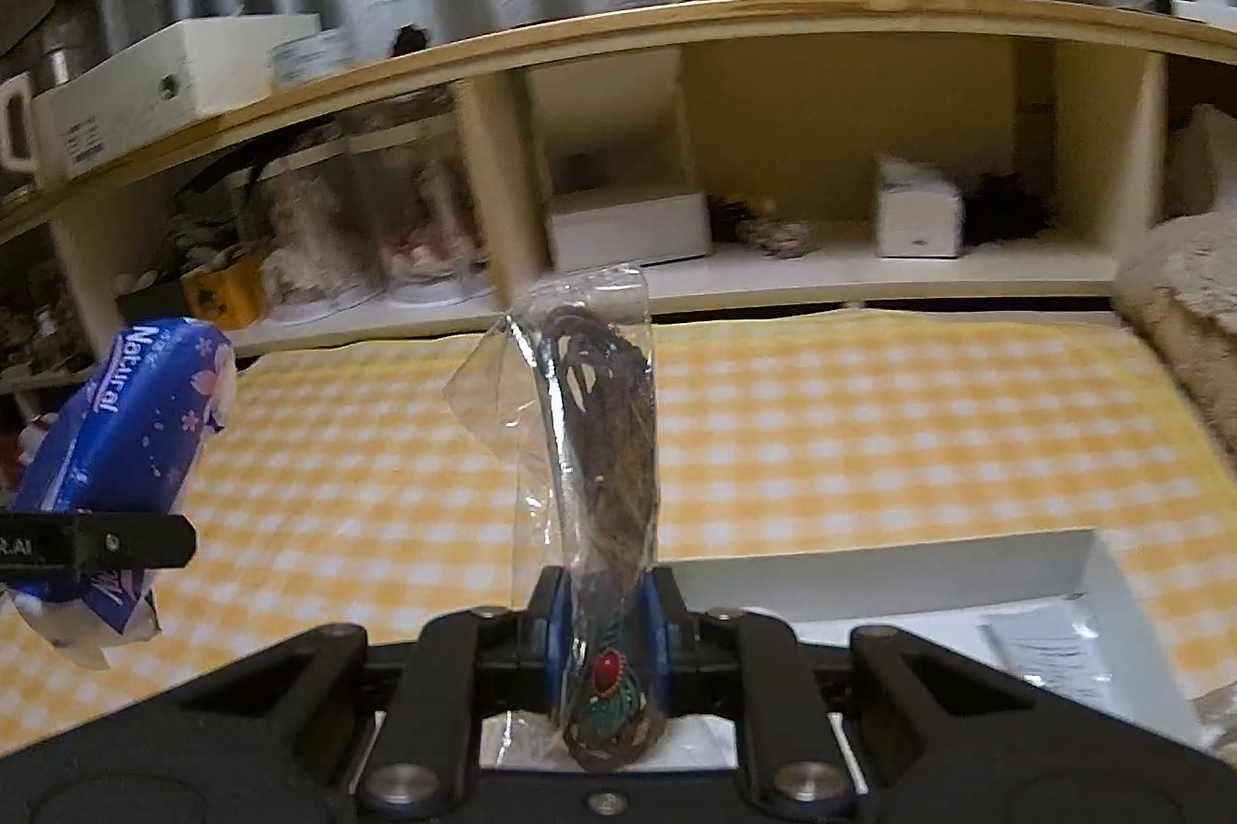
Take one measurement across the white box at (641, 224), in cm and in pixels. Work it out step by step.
True size: about 17.6 cm
Edge pixels: (547, 233), (707, 219)
Size in pixels = sqrt((707 - 547)^2 + (233 - 219)^2) = 161 px
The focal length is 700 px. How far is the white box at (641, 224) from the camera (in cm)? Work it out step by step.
Distance = focal length * true size / size in pixels = 700 * 17.6 / 161 = 76.5 cm
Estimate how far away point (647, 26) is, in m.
0.550
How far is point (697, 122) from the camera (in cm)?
80.3
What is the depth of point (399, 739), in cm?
6.7
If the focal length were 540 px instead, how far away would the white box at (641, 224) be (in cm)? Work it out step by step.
Distance = focal length * true size / size in pixels = 540 * 17.6 / 161 = 59.0 cm
